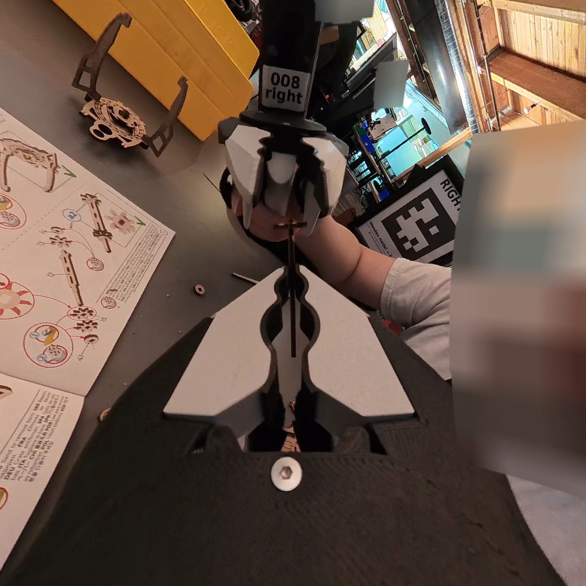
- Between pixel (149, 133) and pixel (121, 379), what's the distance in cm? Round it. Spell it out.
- twenty-six centimetres
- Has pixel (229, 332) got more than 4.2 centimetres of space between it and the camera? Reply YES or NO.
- YES
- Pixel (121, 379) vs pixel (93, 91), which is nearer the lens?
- pixel (121, 379)
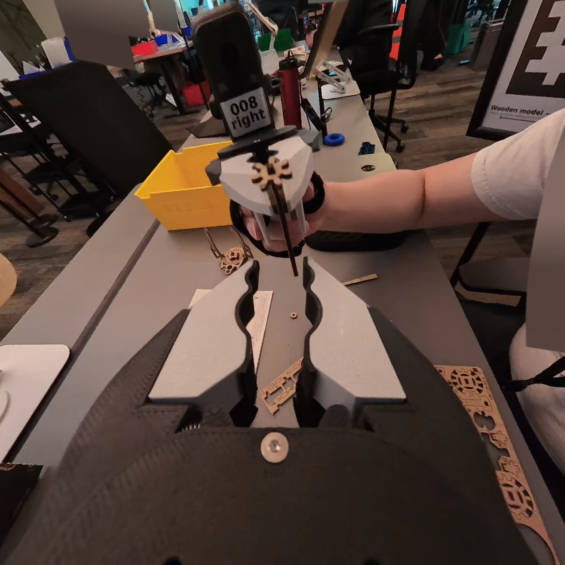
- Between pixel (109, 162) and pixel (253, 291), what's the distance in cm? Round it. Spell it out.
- one hundred centimetres
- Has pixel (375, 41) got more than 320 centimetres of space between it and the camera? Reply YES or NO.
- NO
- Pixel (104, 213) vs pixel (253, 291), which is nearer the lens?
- pixel (253, 291)
